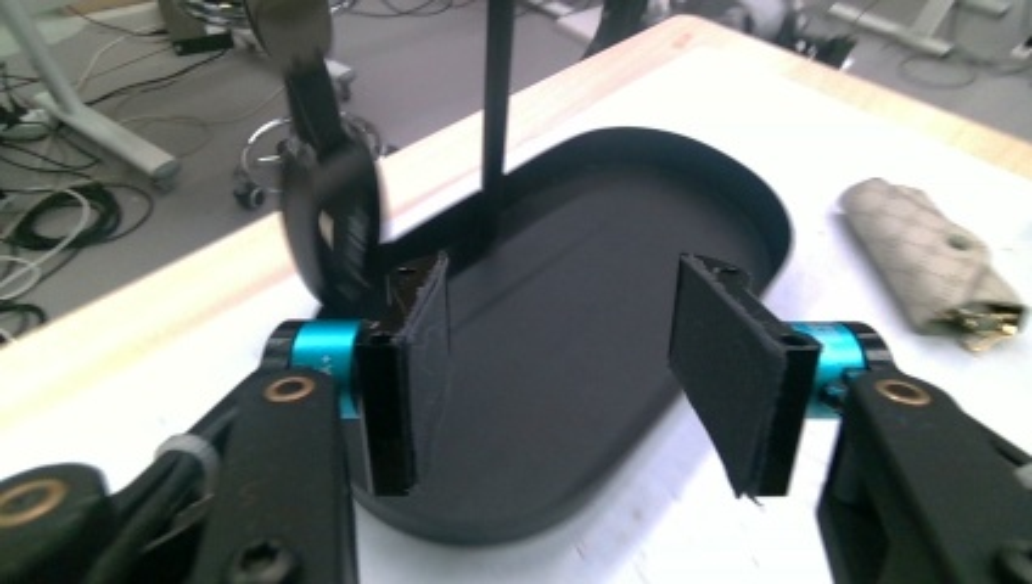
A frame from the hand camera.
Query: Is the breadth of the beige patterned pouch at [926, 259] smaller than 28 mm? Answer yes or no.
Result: no
